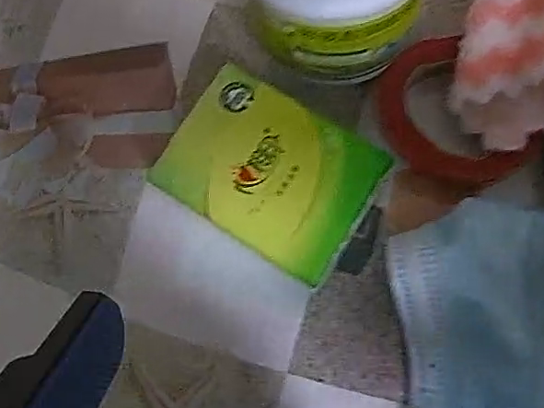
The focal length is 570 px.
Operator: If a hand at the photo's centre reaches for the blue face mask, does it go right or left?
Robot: right
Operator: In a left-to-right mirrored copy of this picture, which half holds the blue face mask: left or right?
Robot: left
